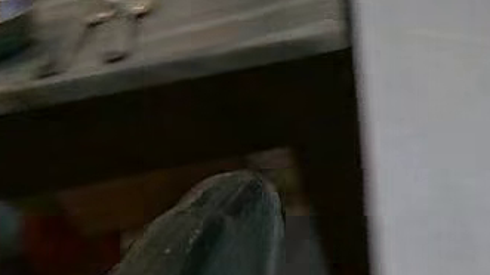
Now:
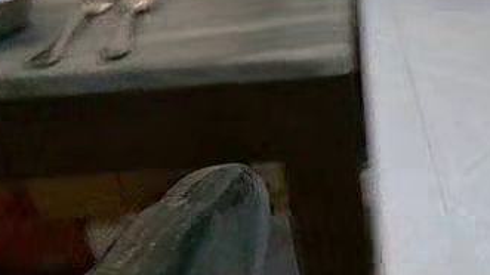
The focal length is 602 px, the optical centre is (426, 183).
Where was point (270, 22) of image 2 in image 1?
[263, 10]
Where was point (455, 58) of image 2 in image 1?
[445, 20]
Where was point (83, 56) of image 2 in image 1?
[87, 62]
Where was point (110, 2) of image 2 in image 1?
[110, 9]
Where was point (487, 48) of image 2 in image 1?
[478, 7]
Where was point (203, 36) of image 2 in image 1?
[200, 30]
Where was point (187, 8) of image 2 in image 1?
[183, 7]
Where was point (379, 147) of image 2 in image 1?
[372, 109]
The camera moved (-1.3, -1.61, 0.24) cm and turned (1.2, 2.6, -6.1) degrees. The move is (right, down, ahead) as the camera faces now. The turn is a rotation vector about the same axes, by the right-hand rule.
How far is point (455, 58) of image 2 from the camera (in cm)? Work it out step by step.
Same point in image 1: (445, 20)
Lens distortion: small
Corrected for the turn = (445, 20) rotated by (-1.2, -2.6, 6.1) degrees = (434, 35)
Shift in y = 35 - 58 = -23 px
Pixels from centre = 35 - 183 = -148 px
Depth = (focal length * move down - pixels from centre * move ahead) / shift = (602 * (-1.61) - (-148) * 0.24) / (-23) = (-969.22 - (-35.52)) / (-23) = -933.7 / (-23) = 40.6 cm
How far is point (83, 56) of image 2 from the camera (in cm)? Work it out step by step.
Same point in image 1: (87, 62)
Lens distortion: small
Corrected for the turn = (87, 62) rotated by (-1.2, -2.6, 6.1) degrees = (66, 34)
Shift in y = 34 - 56 = -22 px
Pixels from centre = 34 - 183 = -149 px
Depth = (focal length * move down - pixels from centre * move ahead) / shift = (602 * (-1.61) - (-149) * 0.24) / (-22) = (-969.22 - (-35.76)) / (-22) = -933.46 / (-22) = 42.4 cm
